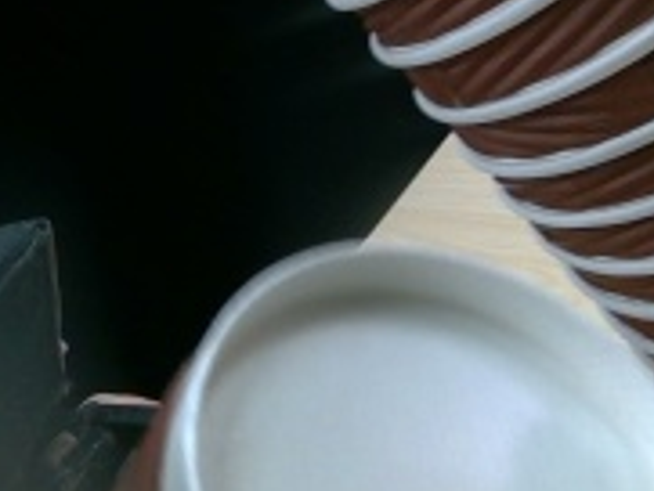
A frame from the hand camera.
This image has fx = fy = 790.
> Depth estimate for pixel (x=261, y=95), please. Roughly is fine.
Maybe 1.42 m.
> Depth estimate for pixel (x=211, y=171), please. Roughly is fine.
Maybe 1.38 m.
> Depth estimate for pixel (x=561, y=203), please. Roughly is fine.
Maybe 0.15 m.
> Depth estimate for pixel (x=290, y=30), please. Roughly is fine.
Maybe 1.44 m.
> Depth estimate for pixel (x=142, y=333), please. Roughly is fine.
Maybe 1.35 m.
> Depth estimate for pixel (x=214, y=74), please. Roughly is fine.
Maybe 1.37 m.
